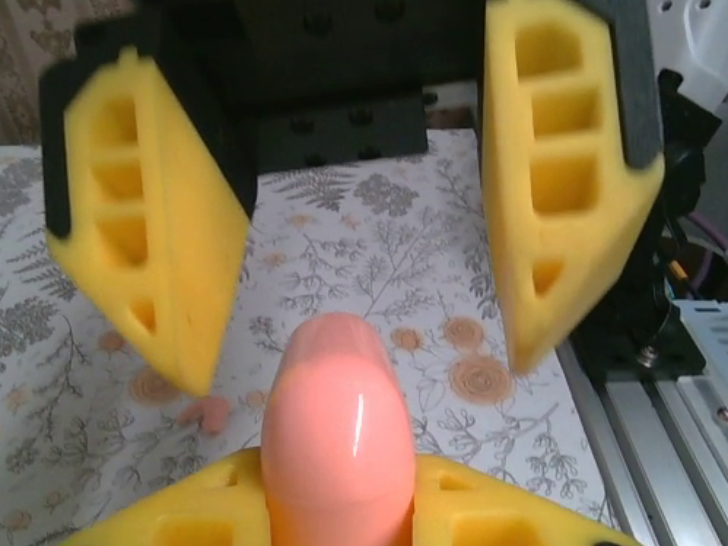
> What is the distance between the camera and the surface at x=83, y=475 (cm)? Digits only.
30.5
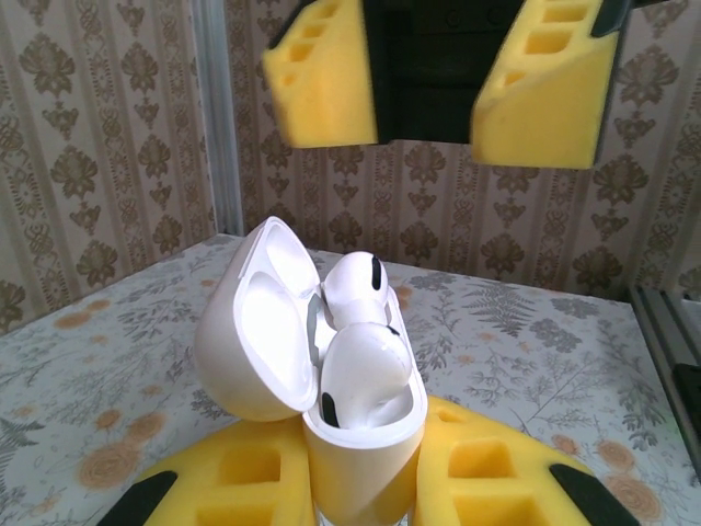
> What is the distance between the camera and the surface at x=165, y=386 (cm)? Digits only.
42.2
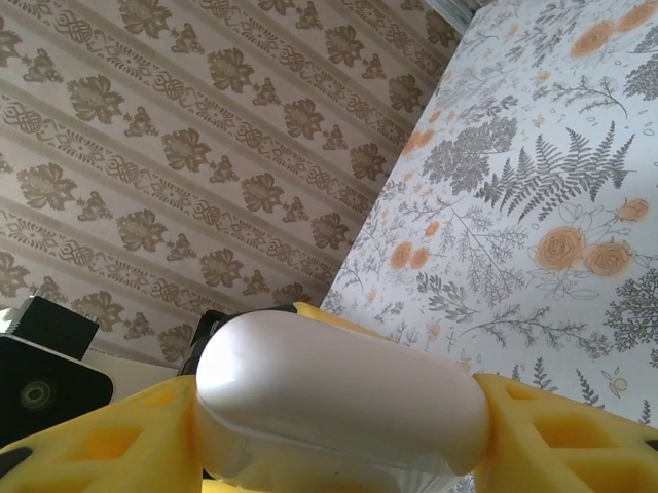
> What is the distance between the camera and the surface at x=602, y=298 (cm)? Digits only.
27.8
